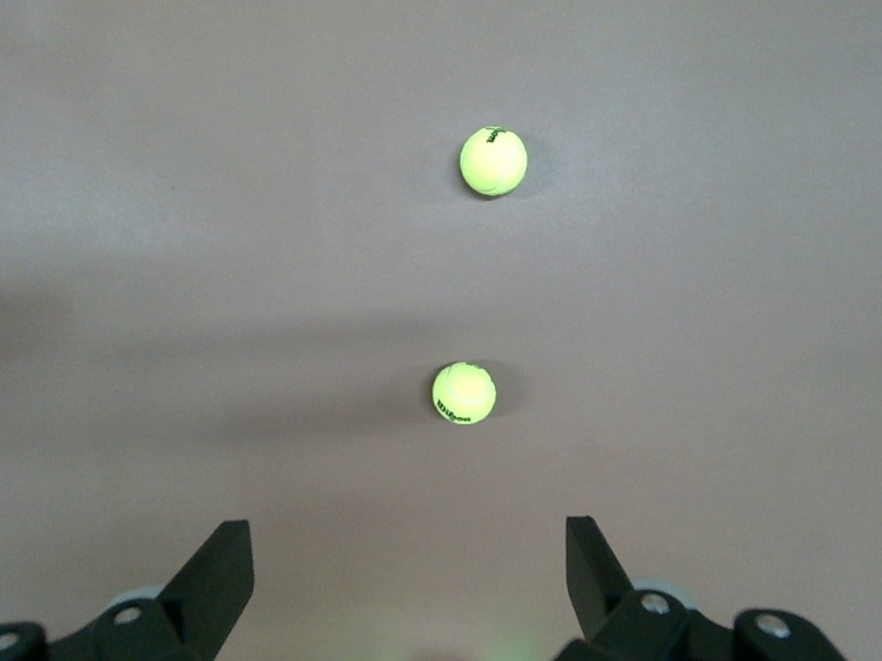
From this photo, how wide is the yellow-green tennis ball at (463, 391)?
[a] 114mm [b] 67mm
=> b
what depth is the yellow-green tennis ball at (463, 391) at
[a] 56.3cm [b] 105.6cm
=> a
